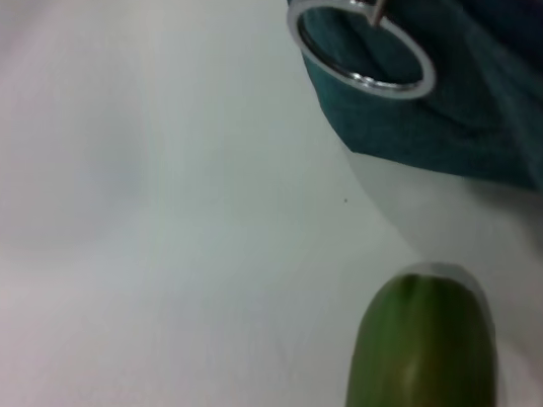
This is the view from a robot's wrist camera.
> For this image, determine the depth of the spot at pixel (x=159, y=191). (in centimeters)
Looks like 21.2 cm.
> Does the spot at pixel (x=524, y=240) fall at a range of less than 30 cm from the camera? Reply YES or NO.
YES
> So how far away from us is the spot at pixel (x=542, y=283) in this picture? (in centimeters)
Maybe 17.6 cm.
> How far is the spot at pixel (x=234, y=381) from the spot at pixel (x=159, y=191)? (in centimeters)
Around 6.8 cm.
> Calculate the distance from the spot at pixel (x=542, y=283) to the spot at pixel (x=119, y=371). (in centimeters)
Straight line: 13.8 cm.
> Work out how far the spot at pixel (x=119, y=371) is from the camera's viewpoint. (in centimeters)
The camera is 21.0 cm from the spot at pixel (x=119, y=371).
